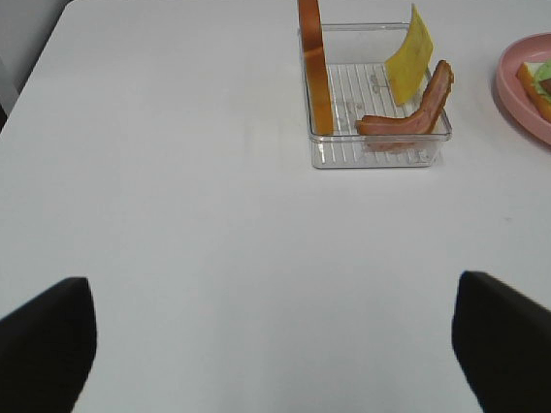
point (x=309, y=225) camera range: 43.8 centimetres
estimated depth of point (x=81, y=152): 48.9 centimetres
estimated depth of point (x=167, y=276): 40.3 centimetres
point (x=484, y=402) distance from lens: 11.0 centimetres
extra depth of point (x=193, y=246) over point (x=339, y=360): 5.9 centimetres
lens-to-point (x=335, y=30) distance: 55.4 centimetres
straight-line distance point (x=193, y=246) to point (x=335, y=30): 31.0 centimetres
